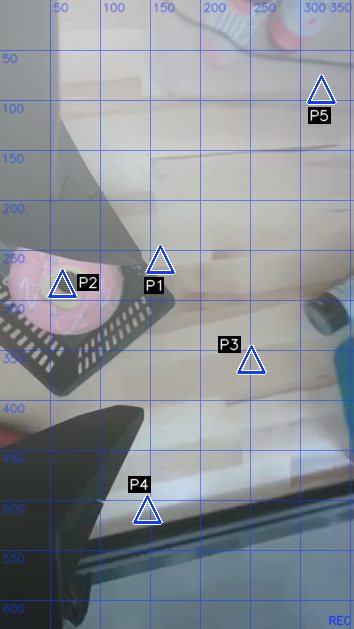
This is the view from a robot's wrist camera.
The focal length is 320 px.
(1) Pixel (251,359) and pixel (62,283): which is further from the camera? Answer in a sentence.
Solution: The more distant is pixel (251,359).
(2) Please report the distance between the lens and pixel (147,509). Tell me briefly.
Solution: 33.3cm from the camera.
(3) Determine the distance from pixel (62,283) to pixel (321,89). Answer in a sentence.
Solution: It's about 26.4cm.
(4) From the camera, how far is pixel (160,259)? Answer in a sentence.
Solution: That's 27.4cm.
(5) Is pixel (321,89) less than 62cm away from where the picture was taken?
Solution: Yes
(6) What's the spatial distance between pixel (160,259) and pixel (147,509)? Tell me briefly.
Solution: approx 26.0cm
